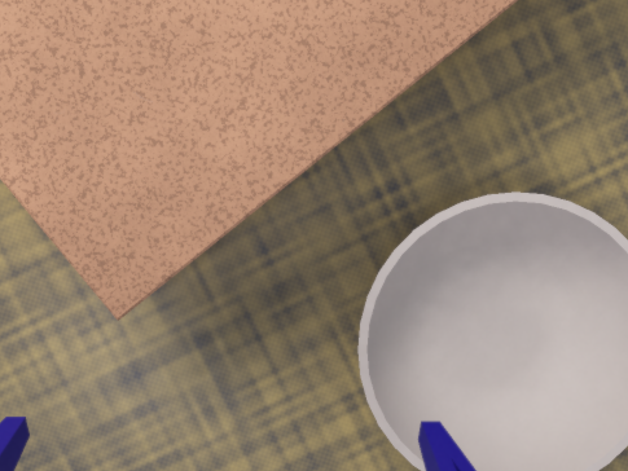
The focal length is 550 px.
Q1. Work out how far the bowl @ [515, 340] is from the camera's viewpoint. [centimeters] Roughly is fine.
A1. approximately 21 cm

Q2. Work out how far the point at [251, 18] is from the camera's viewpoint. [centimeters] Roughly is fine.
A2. approximately 16 cm

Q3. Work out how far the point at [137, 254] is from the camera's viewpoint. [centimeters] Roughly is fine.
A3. approximately 16 cm

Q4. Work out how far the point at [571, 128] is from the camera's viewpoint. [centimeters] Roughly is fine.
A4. approximately 21 cm

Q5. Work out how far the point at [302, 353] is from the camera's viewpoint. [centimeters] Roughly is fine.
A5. approximately 21 cm

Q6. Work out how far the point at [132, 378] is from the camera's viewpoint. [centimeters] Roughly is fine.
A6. approximately 21 cm

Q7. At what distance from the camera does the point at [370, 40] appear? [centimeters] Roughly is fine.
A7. approximately 16 cm

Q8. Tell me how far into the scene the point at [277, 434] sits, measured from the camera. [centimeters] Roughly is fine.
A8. approximately 21 cm

